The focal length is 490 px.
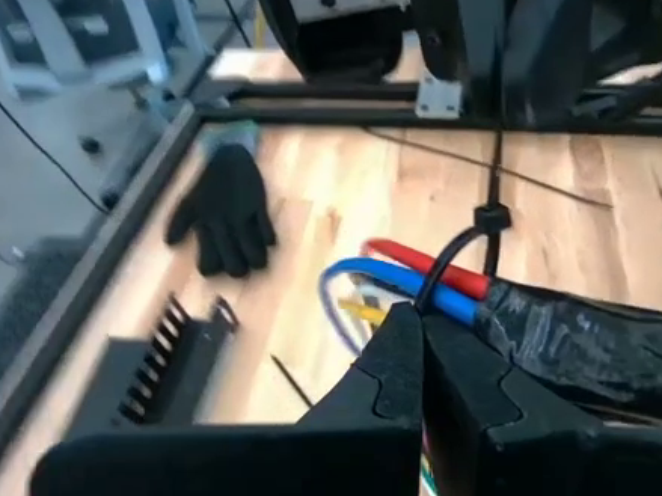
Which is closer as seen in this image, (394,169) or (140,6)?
(394,169)

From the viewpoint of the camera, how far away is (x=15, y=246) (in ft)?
6.138

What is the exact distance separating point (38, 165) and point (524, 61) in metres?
2.463

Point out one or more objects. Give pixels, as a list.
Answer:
- thin black ziptie (493, 151)

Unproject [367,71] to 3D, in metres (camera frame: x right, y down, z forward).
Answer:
(0.014, -0.068, 0.188)

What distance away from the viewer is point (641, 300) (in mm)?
398

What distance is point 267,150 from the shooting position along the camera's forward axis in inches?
24.01

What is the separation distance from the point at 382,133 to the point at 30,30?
1360 millimetres

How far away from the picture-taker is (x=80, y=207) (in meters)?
1.958

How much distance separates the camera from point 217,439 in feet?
0.117

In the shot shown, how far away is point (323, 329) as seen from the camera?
43.9 cm

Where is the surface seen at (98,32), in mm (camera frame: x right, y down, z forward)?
(-670, -627, 1479)

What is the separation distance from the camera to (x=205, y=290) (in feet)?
1.604

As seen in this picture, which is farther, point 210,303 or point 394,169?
point 394,169

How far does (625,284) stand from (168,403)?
0.400 metres

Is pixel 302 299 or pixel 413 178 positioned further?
pixel 413 178

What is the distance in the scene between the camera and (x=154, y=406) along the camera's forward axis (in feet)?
1.306

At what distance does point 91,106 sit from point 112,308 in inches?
87.23
